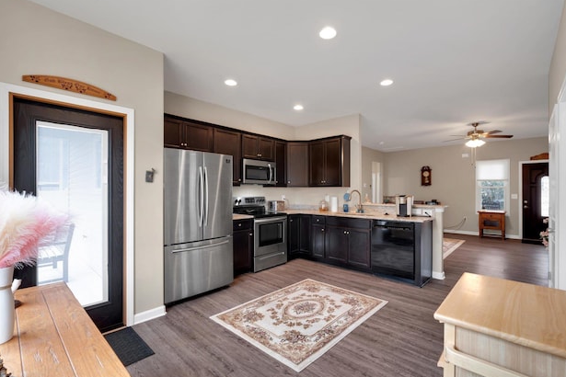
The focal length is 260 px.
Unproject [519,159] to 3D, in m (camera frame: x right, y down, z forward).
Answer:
(6.62, -0.81, 7.14)

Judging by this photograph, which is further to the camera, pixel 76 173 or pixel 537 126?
pixel 537 126

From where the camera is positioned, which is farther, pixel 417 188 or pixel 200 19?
pixel 417 188

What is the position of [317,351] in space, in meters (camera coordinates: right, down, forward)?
(0.29, 1.39, 2.18)

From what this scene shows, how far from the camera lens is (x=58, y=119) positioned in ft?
7.52

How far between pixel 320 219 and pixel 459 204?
19.1 feet

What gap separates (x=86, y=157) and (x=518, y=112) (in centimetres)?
685

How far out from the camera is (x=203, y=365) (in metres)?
2.03

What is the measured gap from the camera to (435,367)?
6.49 feet

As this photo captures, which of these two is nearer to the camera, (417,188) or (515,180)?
(515,180)

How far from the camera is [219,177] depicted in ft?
11.5

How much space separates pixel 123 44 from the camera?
8.49 feet

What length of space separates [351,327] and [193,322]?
5.30 feet

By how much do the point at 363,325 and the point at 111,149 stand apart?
309 centimetres

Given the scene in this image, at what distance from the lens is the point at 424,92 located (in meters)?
3.89

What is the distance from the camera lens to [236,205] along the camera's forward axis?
15.6 feet

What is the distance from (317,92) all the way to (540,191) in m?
7.13

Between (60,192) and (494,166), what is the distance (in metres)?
9.82

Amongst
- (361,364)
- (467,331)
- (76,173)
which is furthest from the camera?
(76,173)

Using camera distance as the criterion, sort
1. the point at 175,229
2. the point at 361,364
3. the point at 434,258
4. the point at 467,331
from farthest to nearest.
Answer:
the point at 434,258, the point at 175,229, the point at 361,364, the point at 467,331

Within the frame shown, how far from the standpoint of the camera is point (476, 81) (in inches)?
138

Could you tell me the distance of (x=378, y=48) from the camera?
2.71m

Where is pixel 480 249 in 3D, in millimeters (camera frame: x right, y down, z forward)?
(4622, 1431, 5958)
